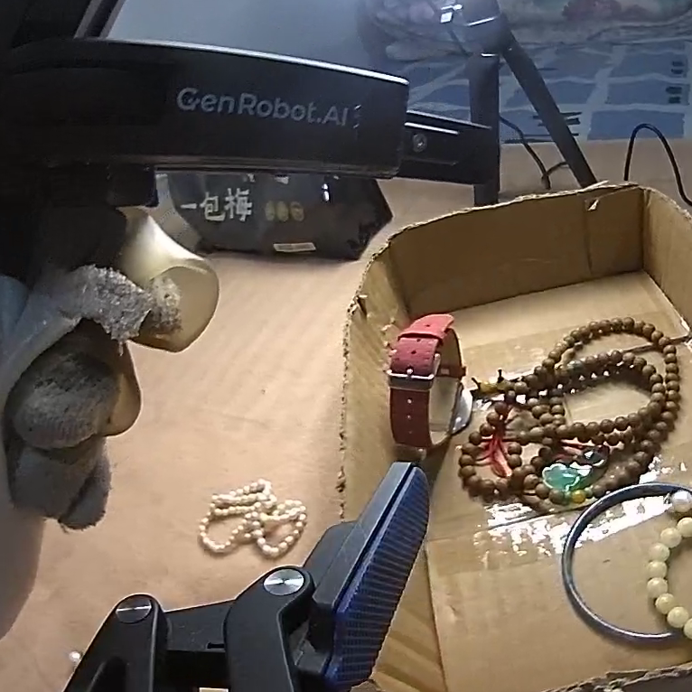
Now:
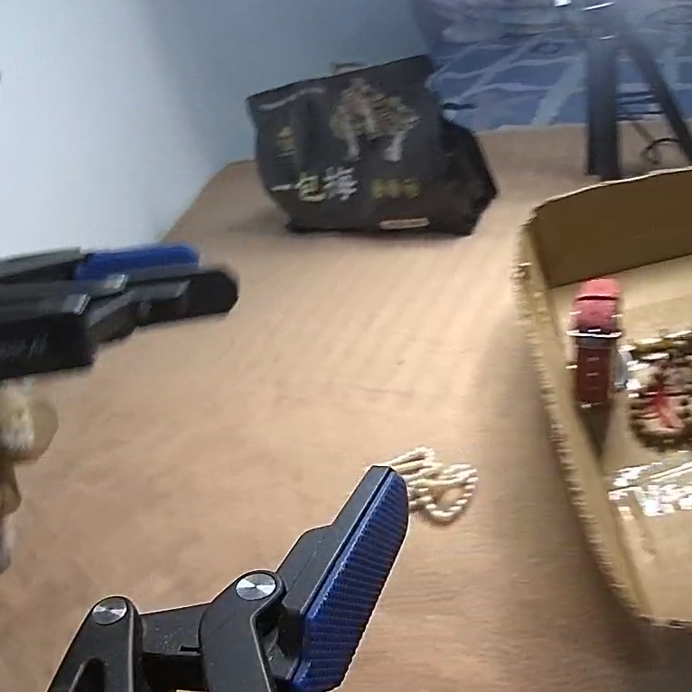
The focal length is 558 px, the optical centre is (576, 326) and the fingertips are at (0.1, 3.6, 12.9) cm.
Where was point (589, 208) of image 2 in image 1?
[449, 235]
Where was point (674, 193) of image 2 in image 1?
[542, 220]
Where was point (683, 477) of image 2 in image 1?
[505, 533]
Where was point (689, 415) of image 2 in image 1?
[520, 464]
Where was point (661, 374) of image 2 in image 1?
[496, 417]
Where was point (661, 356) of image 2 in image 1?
[500, 398]
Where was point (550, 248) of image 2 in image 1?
[408, 278]
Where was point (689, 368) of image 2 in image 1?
[530, 412]
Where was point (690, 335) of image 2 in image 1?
[532, 376]
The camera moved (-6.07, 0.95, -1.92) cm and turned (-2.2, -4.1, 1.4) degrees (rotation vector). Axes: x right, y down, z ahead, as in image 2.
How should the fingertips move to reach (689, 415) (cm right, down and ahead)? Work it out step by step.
In image 1: (520, 464)
Lens distortion: small
Without the rotation = (520, 464) rotated by (2.2, 4.1, -1.4) degrees = (564, 442)
Parallax in x = 564 - 689 = -125 px
Pixels from centre = 564 - 576 = -12 px
Depth = (focal length × move right - pixels from centre × move ahead) / parallax = (558 × (-6.07) - (-12) × (-1.92)) / (-125) = (-3387.06 - 23.04) / (-125) = -3410.1 / (-125) = 27.3 cm
Right of the camera ≈ 5.7 cm
Down from the camera ≈ 4.4 cm
Offset = (right, down, depth) - fingertips = (5.7, 4.4, 27.3) - (0.1, 3.6, 12.9) = (5.6, 0.8, 14.4) cm
Between the fingers? no
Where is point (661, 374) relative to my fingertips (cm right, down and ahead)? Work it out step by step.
In image 1: (496, 417)
Lens distortion: small
Without the rotation = (496, 417) rotated by (2.2, 4.1, -1.4) degrees = (539, 396)
Parallax in x = 539 - 661 = -122 px
Pixels from centre = 539 - 576 = -37 px
Depth = (focal length × move right - pixels from centre × move ahead) / parallax = (558 × (-6.07) - (-37) × (-1.92)) / (-122) = (-3387.06 - 71.04) / (-122) = -3458.1 / (-122) = 28.3 cm
Right of the camera = (x - centre x) × depth / focal length = (661 - 576) × 28.3 / 558 = 4.3 cm
Down from the camera = (y - centre y) × depth / focal length = (374 - 326) × 28.3 / 558 = 2.4 cm
Offset = (right, down, depth) - fingertips = (4.3, 2.4, 28.3) - (0.1, 3.6, 12.9) = (4.2, -1.2, 15.4) cm
Between the fingers? no
